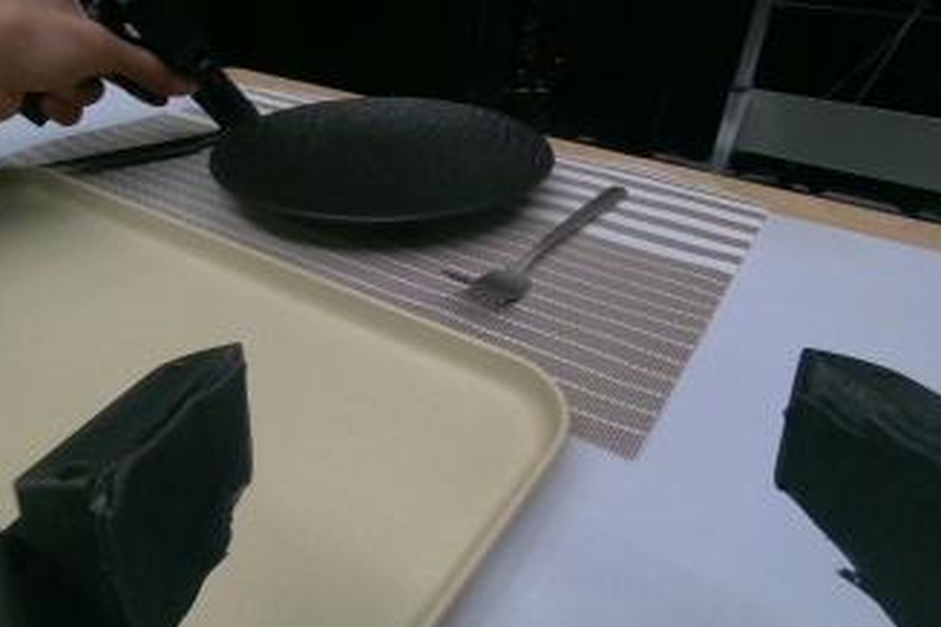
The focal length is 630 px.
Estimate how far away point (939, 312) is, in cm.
29.7
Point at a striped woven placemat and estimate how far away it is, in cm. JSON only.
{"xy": [605, 323], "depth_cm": 28.2}
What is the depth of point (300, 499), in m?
0.198
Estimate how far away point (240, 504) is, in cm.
19.5
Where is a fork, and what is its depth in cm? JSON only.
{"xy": [499, 286], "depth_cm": 30.1}
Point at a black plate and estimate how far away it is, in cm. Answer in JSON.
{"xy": [364, 162], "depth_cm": 40.4}
